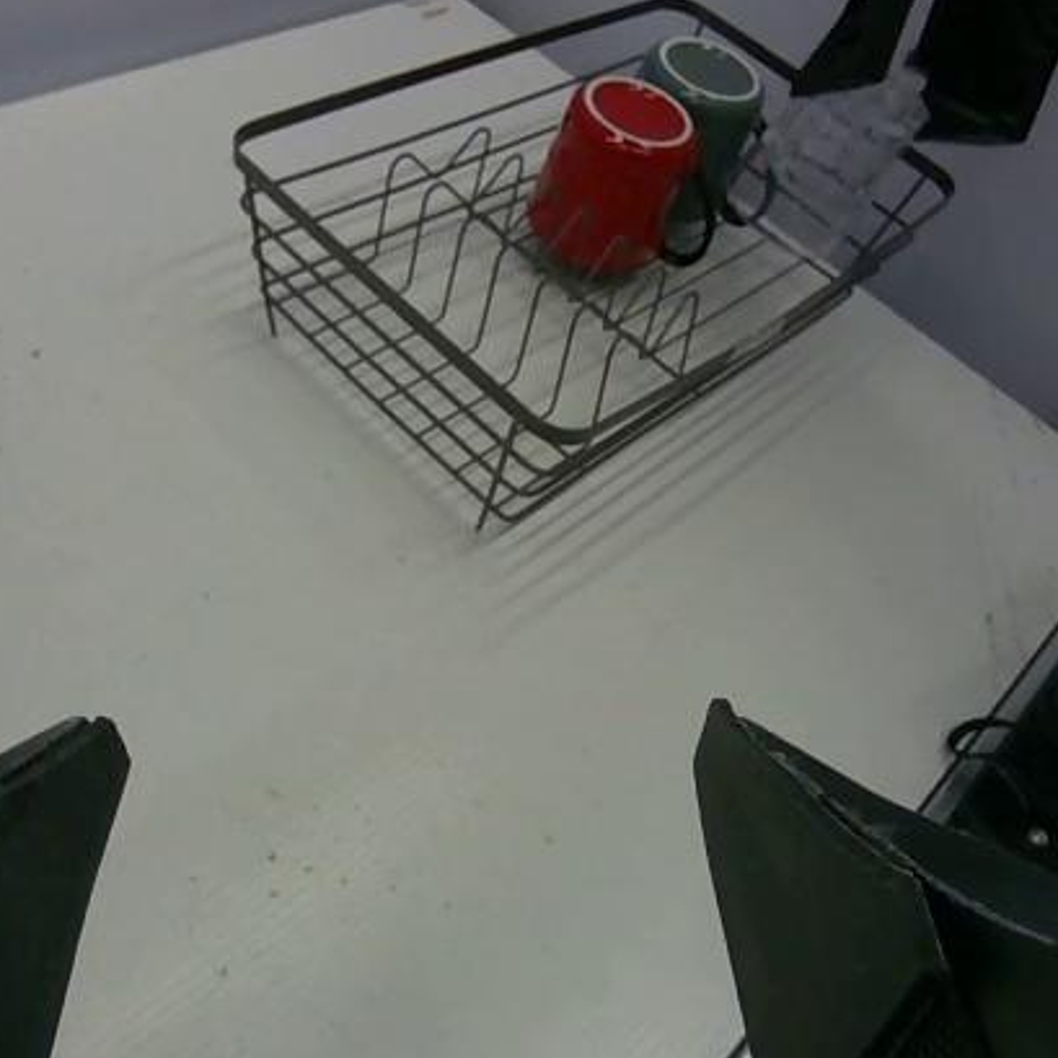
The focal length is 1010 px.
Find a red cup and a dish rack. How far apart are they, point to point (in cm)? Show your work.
Red cup: pixel (624, 148), depth ≈ 59.3 cm
Dish rack: pixel (521, 368), depth ≈ 61.8 cm
Gap across the image ≈ 13.8 cm
Depth gap = 61.8 − 59.3 = 2.5 cm
Total distance = √(gap across the image² + depth gap²) = √(13.8² + 2.5²) = 14.0 cm
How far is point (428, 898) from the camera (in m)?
0.432
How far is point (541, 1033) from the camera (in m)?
0.413
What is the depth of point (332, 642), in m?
0.489
